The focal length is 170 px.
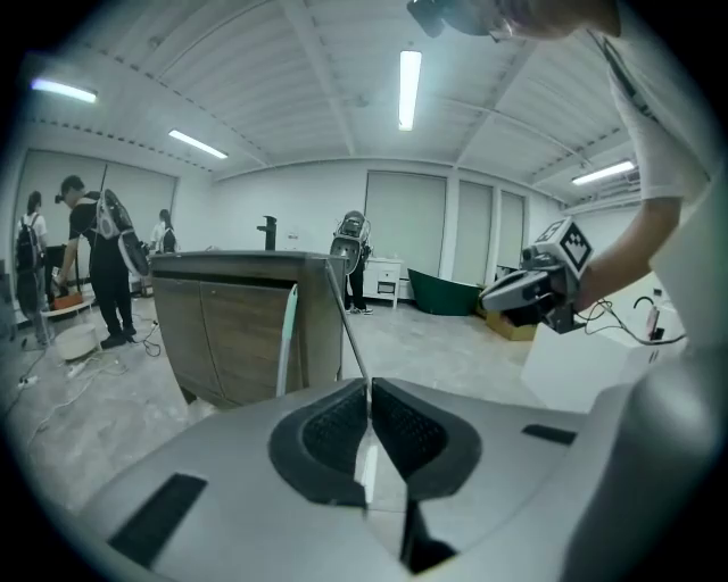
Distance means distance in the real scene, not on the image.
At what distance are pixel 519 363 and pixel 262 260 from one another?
204.6cm

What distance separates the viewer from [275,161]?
9.394ft

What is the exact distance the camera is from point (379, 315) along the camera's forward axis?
2439 mm

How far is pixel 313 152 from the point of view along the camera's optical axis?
9.091 feet

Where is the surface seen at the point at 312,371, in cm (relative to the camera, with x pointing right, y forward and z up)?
(-16.0, 45.3, -23.0)

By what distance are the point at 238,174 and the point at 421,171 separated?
163.59 inches

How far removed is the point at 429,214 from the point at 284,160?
316.4 cm

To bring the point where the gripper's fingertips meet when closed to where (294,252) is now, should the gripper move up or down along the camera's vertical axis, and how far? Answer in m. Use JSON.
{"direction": "up", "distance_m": 0.138}

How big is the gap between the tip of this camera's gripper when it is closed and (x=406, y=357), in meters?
1.387

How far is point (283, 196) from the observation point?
124.30 inches

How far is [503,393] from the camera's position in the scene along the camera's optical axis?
2.908 ft

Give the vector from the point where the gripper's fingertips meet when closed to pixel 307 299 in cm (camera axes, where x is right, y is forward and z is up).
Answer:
(-15.0, 28.2, 3.3)

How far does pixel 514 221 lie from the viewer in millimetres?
2845

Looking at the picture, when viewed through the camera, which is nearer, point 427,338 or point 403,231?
point 427,338

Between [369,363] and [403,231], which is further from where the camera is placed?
[403,231]

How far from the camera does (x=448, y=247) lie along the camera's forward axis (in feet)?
10.145

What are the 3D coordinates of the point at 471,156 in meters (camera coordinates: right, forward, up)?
(1.908, 2.396, 2.495)

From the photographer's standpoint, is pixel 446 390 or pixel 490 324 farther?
pixel 490 324

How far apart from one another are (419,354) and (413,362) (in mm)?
156

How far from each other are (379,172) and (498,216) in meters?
2.555

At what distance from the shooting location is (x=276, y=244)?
335.5 cm

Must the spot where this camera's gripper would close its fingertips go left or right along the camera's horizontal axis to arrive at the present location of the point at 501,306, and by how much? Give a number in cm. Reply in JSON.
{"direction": "right", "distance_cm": 17.5}

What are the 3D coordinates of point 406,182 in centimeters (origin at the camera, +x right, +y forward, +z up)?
(75.6, 299.8, 213.4)

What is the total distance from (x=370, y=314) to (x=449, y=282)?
50.94 inches

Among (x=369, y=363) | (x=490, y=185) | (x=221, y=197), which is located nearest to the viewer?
(x=369, y=363)

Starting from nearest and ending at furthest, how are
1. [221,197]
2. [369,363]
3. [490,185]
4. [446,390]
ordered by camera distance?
[446,390] < [369,363] < [490,185] < [221,197]

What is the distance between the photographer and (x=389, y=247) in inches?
128.82
